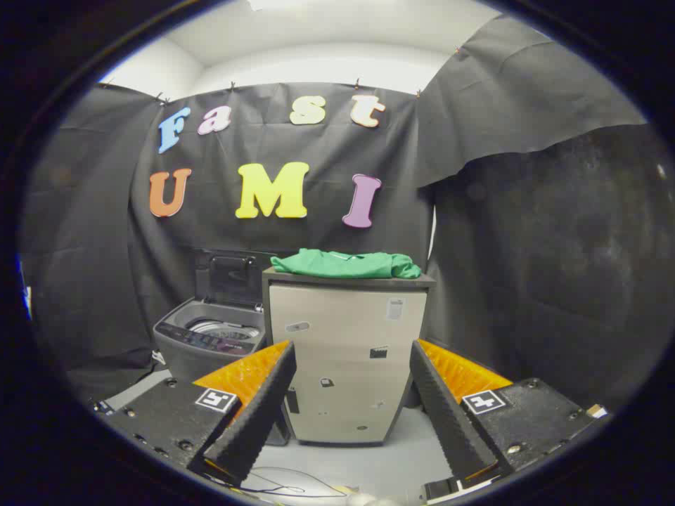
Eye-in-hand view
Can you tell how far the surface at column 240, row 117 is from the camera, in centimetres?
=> About 95 centimetres
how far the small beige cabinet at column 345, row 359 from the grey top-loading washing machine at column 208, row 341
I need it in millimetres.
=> About 422 millimetres
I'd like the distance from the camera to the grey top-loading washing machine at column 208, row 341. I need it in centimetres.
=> About 56 centimetres
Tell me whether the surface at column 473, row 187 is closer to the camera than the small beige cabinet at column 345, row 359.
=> No
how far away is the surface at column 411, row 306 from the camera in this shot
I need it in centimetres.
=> About 49 centimetres
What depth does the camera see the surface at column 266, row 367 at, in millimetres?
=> About 108 millimetres
